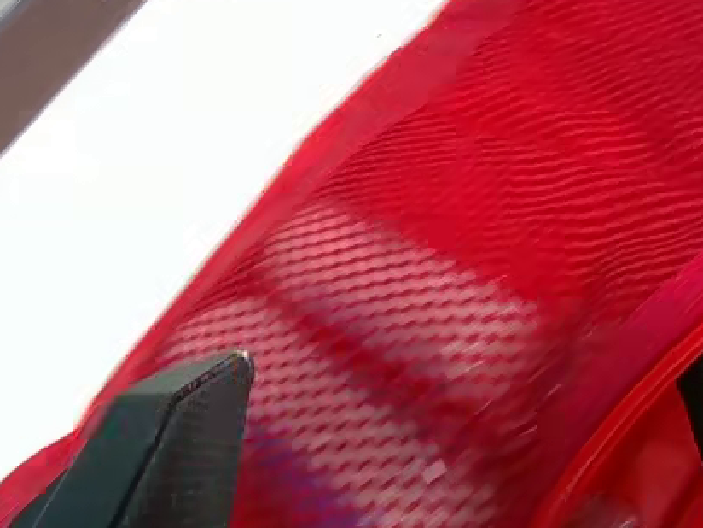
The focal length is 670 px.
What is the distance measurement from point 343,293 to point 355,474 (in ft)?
0.128

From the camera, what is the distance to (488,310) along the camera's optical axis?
0.121 m

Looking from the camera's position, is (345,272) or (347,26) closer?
(345,272)

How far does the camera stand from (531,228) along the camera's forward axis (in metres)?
0.132

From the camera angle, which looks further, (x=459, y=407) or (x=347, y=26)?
(x=347, y=26)

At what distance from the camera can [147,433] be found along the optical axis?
7.1 cm

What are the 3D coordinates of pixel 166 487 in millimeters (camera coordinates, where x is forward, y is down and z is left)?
(69, 23, 19)

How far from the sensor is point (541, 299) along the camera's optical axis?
117 millimetres

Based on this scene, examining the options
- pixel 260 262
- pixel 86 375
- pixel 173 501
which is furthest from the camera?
pixel 86 375

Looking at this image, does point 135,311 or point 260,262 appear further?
point 135,311

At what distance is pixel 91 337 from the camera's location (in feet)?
0.720

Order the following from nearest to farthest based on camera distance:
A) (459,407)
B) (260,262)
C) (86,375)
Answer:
1. (459,407)
2. (260,262)
3. (86,375)

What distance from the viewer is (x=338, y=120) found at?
21.2 cm

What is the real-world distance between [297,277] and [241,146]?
0.112m

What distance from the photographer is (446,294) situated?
12.6 centimetres

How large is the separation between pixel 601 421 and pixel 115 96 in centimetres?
28.4

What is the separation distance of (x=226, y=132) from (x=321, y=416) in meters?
0.158

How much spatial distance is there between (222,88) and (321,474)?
19.8 cm

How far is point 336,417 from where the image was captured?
119 millimetres

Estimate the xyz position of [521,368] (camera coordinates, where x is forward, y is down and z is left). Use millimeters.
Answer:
(110, 17, -29)

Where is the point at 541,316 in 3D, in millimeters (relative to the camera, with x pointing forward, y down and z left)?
(115, 9, -33)

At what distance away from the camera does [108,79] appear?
0.332 meters

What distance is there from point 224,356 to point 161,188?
0.165 metres
